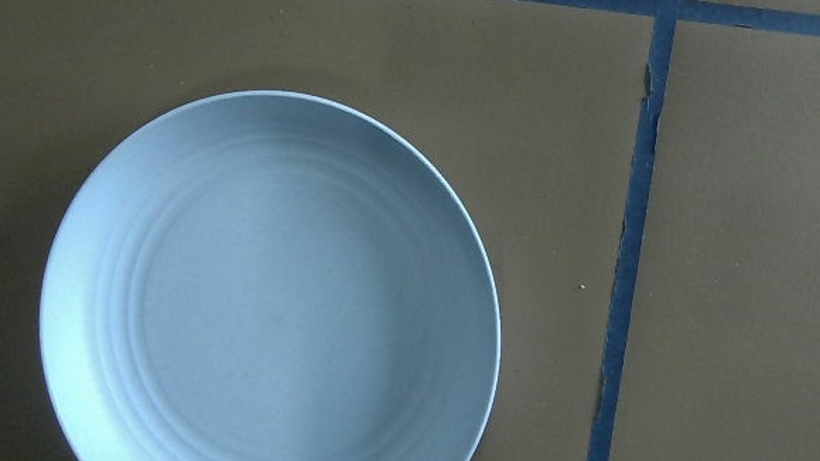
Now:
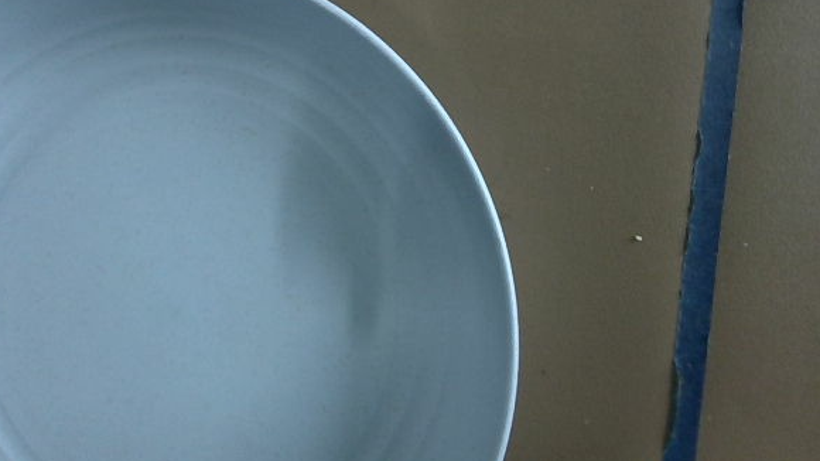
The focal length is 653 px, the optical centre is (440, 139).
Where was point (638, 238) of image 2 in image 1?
[582, 286]
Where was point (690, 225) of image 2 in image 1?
[616, 280]
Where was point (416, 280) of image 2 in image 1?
[437, 306]
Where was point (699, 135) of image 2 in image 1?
[624, 221]
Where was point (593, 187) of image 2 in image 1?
[554, 251]
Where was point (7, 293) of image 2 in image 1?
[165, 300]
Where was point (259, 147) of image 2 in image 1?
[338, 214]
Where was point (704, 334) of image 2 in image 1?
[622, 351]
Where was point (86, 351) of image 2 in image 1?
[216, 341]
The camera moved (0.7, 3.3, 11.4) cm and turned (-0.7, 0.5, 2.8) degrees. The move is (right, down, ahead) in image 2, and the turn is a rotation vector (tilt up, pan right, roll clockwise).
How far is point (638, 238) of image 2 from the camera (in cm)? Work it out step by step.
Same point in image 1: (582, 286)
Lens distortion: small
Corrected for the turn = (582, 286) rotated by (0.7, -0.5, -2.8) degrees = (582, 270)
Disparity in x = 582 - 638 = -56 px
Pixels from centre = 582 - 440 = 142 px
Depth = (focal length * move right - pixels from centre * move ahead) / disparity = (653 * 0.7 - 142 * 11.4) / (-56) = (457.1 - 1618.8) / (-56) = -1161.7 / (-56) = 20.7 cm
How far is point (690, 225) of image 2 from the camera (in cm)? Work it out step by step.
Same point in image 1: (616, 280)
Lens distortion: small
Corrected for the turn = (616, 280) rotated by (0.7, -0.5, -2.8) degrees = (616, 263)
Disparity in x = 616 - 690 = -74 px
Pixels from centre = 616 - 440 = 176 px
Depth = (focal length * move right - pixels from centre * move ahead) / disparity = (653 * 0.7 - 176 * 11.4) / (-74) = (457.1 - 2006.4) / (-74) = -1549.3 / (-74) = 20.9 cm
